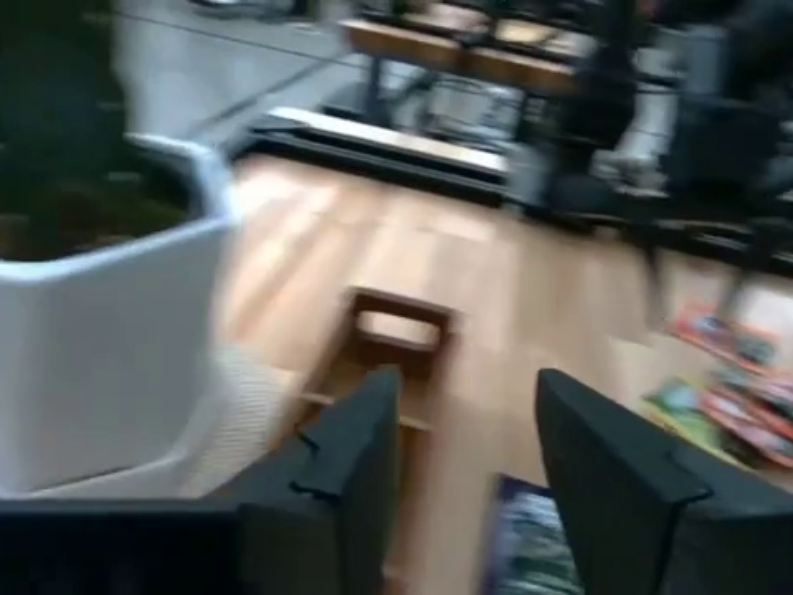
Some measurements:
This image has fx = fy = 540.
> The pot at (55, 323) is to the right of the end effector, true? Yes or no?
no
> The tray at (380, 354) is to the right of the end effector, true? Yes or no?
no
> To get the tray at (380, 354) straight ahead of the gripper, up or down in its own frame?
down
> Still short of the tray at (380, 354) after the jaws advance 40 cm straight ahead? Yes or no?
no
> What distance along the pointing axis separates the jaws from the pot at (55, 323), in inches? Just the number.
2.4
